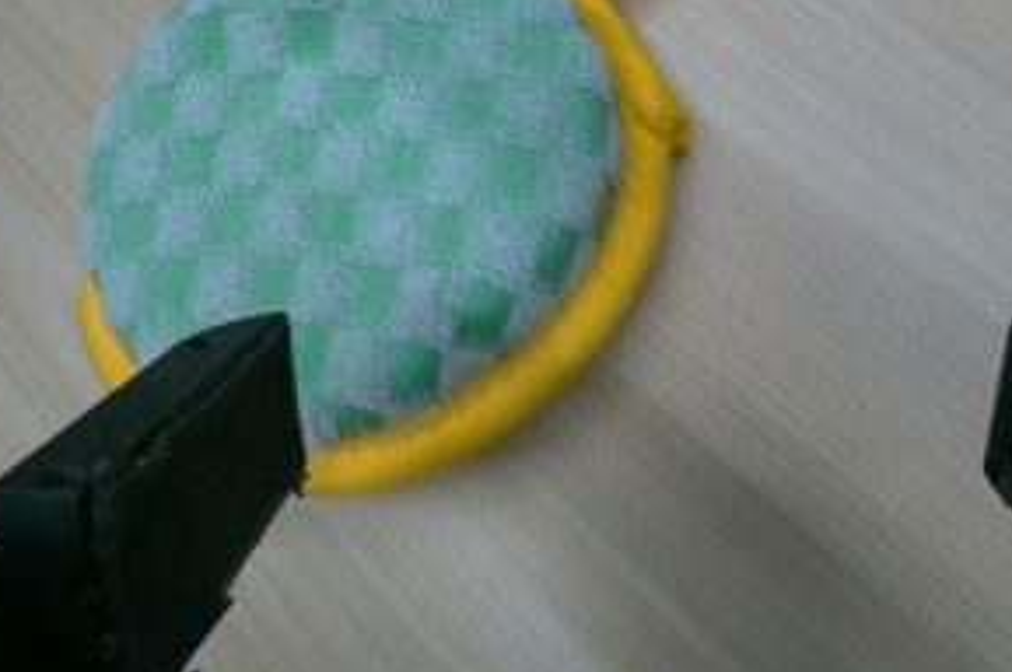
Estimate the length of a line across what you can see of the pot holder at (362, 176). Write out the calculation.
Physical size ~ 11.3 cm
Opposite edges: (82, 231), (671, 175)
Size in pixels = sqrt((671 - 82)**2 + (231 - 175)**2) = 592 px
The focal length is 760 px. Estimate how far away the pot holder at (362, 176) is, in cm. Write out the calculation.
Distance = focal length * physical size / size in pixels = 760 * 11.3 / 592 = 14.5 cm
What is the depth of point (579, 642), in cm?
14.0
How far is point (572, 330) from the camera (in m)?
0.14
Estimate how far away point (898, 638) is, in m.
0.13
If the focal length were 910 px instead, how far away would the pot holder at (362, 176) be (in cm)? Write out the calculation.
Distance = focal length * physical size / size in pixels = 910 * 11.3 / 592 = 17.4 cm
